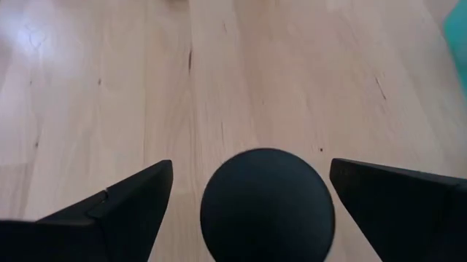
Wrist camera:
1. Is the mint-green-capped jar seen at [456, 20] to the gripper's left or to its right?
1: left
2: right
2
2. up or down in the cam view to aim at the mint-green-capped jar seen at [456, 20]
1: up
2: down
1
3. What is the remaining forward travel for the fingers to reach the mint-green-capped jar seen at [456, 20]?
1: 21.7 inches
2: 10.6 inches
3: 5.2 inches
3
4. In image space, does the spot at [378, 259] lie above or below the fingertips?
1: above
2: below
2
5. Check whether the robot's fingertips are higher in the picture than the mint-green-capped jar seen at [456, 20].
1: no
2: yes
1
